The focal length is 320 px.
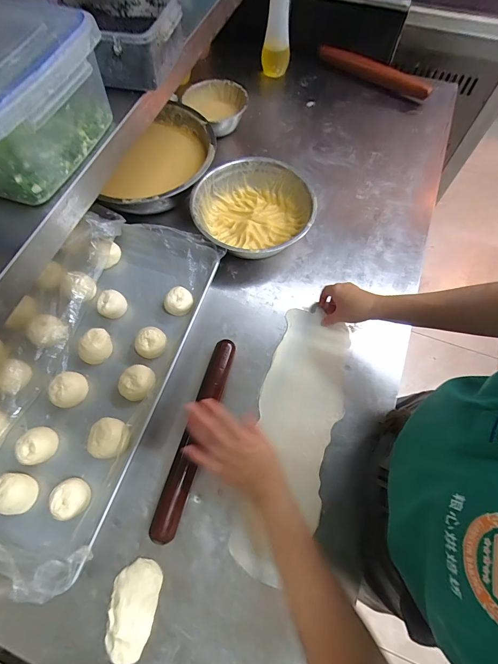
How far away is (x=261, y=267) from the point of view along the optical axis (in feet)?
2.287

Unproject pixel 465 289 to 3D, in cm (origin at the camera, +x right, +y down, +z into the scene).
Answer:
(29.5, -5.7, 45.2)

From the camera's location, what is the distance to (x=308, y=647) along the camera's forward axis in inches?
11.88

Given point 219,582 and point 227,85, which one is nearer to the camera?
point 219,582

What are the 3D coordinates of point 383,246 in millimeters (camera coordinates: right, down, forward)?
(289, -184, 709)

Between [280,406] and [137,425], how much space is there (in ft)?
0.798

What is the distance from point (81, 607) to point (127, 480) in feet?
0.551

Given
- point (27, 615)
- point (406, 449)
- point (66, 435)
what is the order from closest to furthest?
point (406, 449), point (27, 615), point (66, 435)

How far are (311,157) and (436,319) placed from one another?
564 millimetres

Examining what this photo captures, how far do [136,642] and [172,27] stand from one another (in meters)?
0.813

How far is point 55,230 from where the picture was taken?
2.302 ft

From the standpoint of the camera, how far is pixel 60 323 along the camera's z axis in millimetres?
603

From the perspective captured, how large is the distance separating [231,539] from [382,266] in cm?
58.8

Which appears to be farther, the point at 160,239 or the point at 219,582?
the point at 160,239

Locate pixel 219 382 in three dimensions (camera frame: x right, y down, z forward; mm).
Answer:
(-52, 89, 564)

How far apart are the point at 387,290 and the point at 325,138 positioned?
451 mm

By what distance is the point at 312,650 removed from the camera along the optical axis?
0.982ft

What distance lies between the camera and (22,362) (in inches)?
22.51

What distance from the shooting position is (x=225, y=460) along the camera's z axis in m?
0.442

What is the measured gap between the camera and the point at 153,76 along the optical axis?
442 mm

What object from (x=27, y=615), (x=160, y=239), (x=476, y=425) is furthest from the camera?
(x=160, y=239)

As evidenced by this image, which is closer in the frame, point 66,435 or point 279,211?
point 66,435

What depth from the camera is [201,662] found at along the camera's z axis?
1.393 feet
